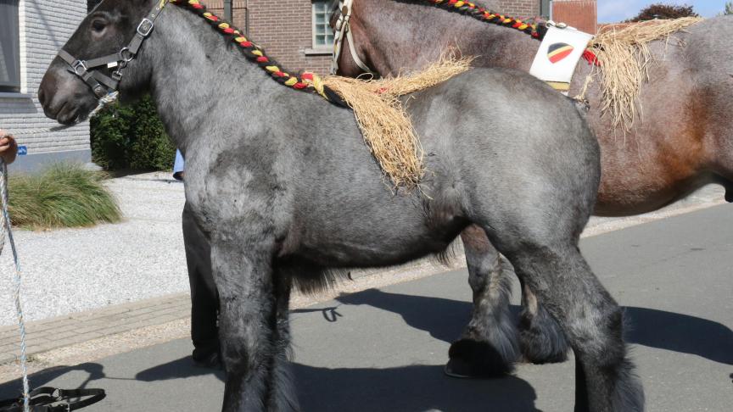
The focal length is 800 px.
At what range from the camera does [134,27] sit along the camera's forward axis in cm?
355

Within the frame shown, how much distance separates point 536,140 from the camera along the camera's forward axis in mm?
3164

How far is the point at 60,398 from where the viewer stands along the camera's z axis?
14.5ft

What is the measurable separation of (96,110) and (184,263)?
15.9ft

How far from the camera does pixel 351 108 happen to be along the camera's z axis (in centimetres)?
344

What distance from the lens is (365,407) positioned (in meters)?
4.58

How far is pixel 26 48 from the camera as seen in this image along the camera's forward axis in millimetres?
13953

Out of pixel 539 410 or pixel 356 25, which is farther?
pixel 356 25

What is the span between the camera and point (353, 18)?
5.63 metres

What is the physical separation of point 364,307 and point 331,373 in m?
1.77

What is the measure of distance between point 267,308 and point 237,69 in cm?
108

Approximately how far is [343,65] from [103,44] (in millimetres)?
2499

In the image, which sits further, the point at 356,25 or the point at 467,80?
the point at 356,25

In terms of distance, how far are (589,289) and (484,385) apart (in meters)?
1.92

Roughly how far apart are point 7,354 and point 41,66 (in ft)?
33.8

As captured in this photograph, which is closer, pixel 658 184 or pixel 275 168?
pixel 275 168

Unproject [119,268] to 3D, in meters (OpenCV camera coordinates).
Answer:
(-2.53, 0.64, 8.15)

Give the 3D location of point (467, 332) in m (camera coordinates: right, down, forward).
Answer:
(0.64, 0.81, 5.10)

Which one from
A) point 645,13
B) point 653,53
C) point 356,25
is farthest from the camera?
point 645,13

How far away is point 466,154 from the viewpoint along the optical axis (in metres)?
3.19

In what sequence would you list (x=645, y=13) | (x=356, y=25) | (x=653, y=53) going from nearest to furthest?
(x=653, y=53) → (x=356, y=25) → (x=645, y=13)

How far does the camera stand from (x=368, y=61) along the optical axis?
572 centimetres

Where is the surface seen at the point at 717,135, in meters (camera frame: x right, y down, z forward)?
(1.86, -0.37, 4.22)
